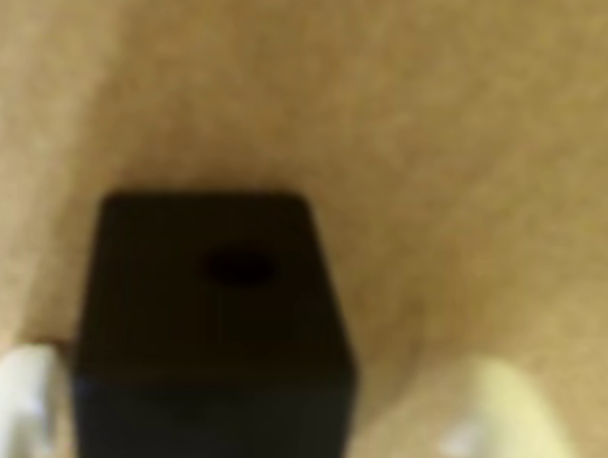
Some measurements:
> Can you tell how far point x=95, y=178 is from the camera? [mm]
~104 millimeters
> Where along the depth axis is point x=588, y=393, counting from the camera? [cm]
~12.6 centimeters
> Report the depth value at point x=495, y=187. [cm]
~10.9 centimeters
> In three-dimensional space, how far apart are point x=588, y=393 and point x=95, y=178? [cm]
~5.2 centimeters
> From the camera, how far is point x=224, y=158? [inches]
~4.1 inches
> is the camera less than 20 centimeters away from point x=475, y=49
yes
